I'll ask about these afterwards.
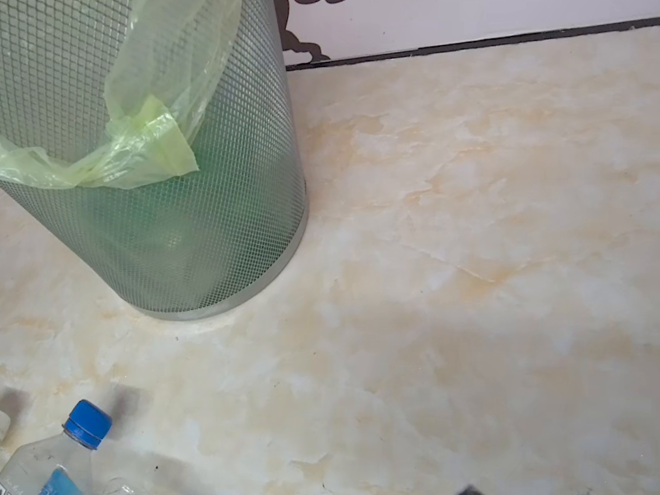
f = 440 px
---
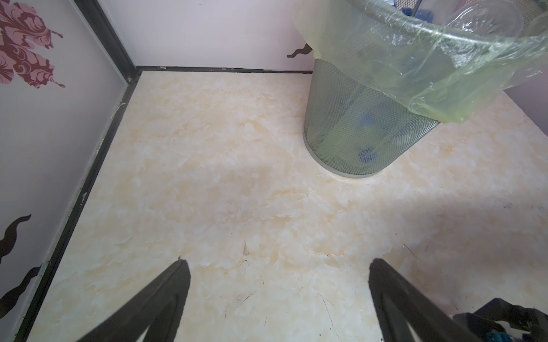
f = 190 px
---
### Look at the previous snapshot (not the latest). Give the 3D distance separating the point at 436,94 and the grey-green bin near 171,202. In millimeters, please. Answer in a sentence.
The actual distance between the point at 436,94 and the grey-green bin near 171,202 is close to 319mm.

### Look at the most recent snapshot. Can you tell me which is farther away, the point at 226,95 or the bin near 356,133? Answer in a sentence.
Between the bin near 356,133 and the point at 226,95, the one that lies farther from the camera is the point at 226,95.

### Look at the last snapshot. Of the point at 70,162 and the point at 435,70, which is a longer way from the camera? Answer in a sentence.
Of the point at 70,162 and the point at 435,70, the one sitting further away is the point at 70,162.

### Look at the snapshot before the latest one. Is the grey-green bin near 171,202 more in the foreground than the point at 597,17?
yes

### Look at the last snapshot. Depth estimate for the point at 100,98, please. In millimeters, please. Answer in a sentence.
Measured from the camera, the point at 100,98 is 464mm away.

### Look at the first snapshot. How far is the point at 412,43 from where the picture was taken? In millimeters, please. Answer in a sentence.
The depth at the point at 412,43 is 557mm.

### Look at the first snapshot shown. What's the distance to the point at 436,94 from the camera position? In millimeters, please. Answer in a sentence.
The point at 436,94 appears at a camera distance of 480mm.

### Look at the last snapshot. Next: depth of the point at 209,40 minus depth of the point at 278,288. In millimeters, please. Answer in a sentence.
The range offset of the point at 209,40 beyond the point at 278,288 is 220mm.

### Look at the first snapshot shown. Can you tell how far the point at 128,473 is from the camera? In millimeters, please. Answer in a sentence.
The camera sees the point at 128,473 at a depth of 298mm.

